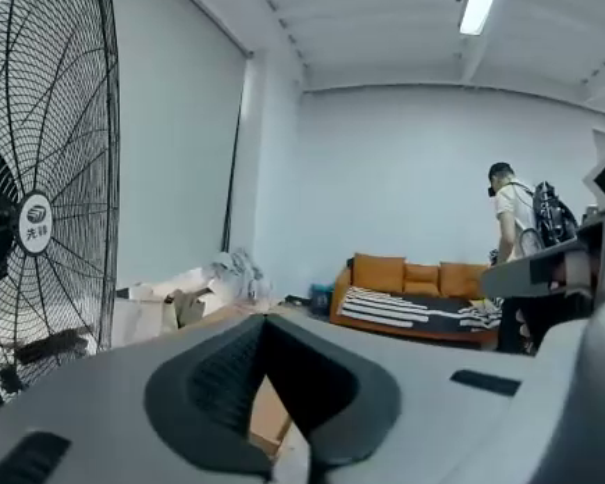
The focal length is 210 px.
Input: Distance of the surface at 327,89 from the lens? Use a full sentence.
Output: The distance from the camera to the surface at 327,89 comes out to 7.2 ft.
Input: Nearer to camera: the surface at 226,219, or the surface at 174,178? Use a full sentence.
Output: In the comparison between the surface at 226,219 and the surface at 174,178, the closer to the camera is the surface at 174,178.
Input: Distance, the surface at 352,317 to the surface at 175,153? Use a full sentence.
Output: Between the surface at 352,317 and the surface at 175,153, the distance is 6.0 ft.
